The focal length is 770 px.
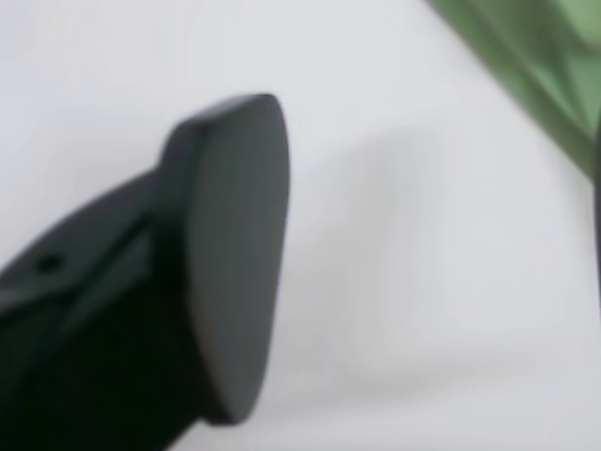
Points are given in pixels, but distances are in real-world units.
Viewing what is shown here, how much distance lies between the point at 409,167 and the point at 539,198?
0.129 ft

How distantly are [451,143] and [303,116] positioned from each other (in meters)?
0.049

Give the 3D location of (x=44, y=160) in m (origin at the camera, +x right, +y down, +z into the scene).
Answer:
(-0.096, -0.026, 0.324)

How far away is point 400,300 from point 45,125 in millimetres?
153

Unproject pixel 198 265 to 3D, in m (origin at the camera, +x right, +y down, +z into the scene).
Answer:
(-0.011, 0.004, 0.091)

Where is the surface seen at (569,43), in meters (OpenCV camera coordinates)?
(0.060, -0.041, 0.163)

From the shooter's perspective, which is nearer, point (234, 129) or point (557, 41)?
point (234, 129)

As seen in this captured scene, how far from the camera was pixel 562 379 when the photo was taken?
0.737 feet

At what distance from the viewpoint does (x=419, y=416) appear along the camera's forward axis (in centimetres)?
27.5

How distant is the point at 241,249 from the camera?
104 millimetres

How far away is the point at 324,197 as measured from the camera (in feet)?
0.801

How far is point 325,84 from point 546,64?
0.069 meters

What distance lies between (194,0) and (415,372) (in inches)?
5.46

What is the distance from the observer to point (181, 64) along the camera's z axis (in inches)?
9.85

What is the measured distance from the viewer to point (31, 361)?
76 millimetres

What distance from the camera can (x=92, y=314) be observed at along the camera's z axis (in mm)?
80

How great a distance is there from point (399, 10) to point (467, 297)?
0.089 m

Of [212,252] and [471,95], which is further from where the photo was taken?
[471,95]

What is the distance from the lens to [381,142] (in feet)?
0.715

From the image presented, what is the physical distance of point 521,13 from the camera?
0.553ft
